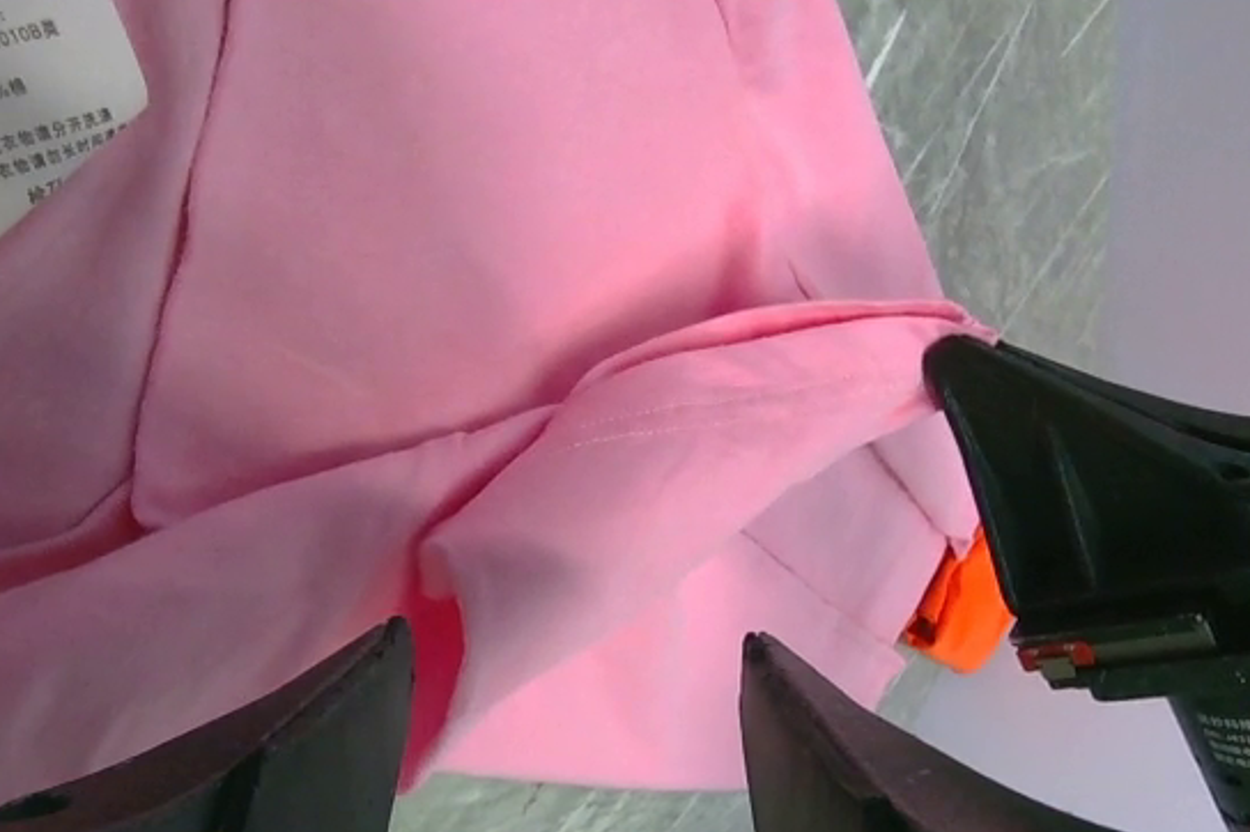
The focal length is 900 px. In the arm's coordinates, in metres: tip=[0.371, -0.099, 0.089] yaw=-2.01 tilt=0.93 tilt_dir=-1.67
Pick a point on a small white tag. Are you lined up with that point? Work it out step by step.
Small white tag: pixel (8, 81)
Spot straight below the gripper: (324, 506)
Error right in the image ≈ -0.032 m
Error up in the image ≈ 0.082 m
Image right, in the arm's axes = (cos(yaw), sin(yaw)) = (cos(-2.01), sin(-2.01)) = (-0.425, -0.905)
Image up, in the arm's axes = (-sin(yaw), cos(yaw)) = (0.905, -0.425)
Move = error right * image right + error up * image up = -0.032 * (-0.425, -0.905) + 0.082 * (0.905, -0.425) = (0.088, -0.006) m
New position = tip + move = (0.371, -0.099) + (0.088, -0.006) = (0.459, -0.105) m
Length of the move = sqrt(0.088^2 + (-0.006)^2) = 0.088 m
Lined up (within 0.02 m)? 0.088 >= 0.02, so no
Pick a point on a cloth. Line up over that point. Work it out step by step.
Cloth: pixel (504, 322)
Spot straight below the gripper: (324, 506)
Error right in the image ≈ 0.056 m
Error up in the image ≈ 0.022 m
Image right, in the arm's axes = (cos(yaw), sin(yaw)) = (cos(-2.01), sin(-2.01)) = (-0.425, -0.905)
Image up, in the arm's axes = (-sin(yaw), cos(yaw)) = (0.905, -0.425)
Move = error right * image right + error up * image up = 0.056 * (-0.425, -0.905) + 0.022 * (0.905, -0.425) = (-0.004, -0.060) m
New position = tip + move = (0.371, -0.099) + (-0.004, -0.060) = (0.367, -0.159) m
Length of the move = sqrt((-0.004)^2 + (-0.060)^2) = 0.060 m
Already lined up (within 0.02 m)? 0.060 >= 0.02, so no
